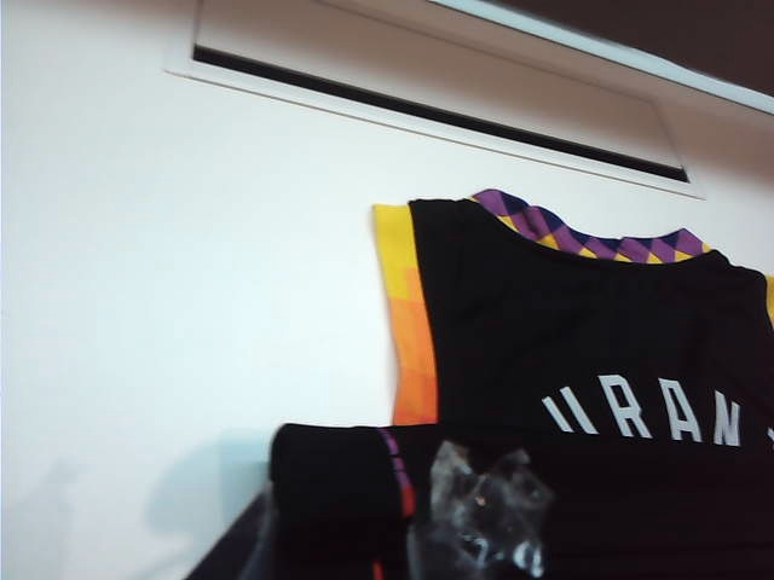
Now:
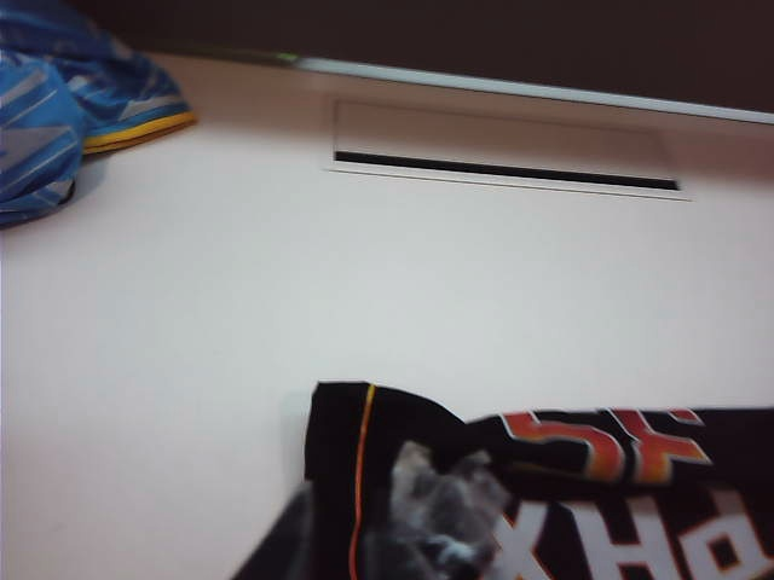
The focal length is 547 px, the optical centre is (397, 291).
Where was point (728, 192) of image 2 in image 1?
[740, 193]
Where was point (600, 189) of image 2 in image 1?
[592, 167]
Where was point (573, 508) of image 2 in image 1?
out of view
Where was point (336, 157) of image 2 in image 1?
[196, 55]
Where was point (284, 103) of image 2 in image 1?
out of view
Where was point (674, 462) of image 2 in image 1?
out of view
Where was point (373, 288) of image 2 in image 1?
[230, 297]
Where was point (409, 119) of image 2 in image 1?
[324, 18]
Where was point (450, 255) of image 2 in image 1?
[375, 246]
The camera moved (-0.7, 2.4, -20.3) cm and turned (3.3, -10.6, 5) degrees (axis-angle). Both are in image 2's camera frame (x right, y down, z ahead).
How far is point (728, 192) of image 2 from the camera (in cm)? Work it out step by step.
Match in image 1: (740, 193)
Lens distortion: small
With the camera's turn undone = (740, 193) rotated by (-3.3, 10.6, -5) degrees = (886, 175)
Disparity in x = 886 - 728 = 158 px
Pixels from centre = 886 - 397 = 489 px
Depth = (focal length · move right - pixels from centre · move ahead) / disparity = (547 · (-0.7) - 489 · (-20.3)) / 158 = (-382.9 - (-9926.7)) / 158 = 9543.8 / 158 = 60.4 cm
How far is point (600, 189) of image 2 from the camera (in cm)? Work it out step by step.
Match in image 1: (592, 167)
Lens distortion: small
With the camera's turn undone = (592, 167) rotated by (-3.3, 10.6, -5) degrees = (700, 168)
Disparity in x = 700 - 600 = 100 px
Pixels from centre = 700 - 397 = 303 px
Depth = (focal length · move right - pixels from centre · move ahead) / disparity = (547 · (-0.7) - 303 · (-20.3)) / 100 = (-382.9 - (-6150.9)) / 100 = 5768 / 100 = 57.7 cm
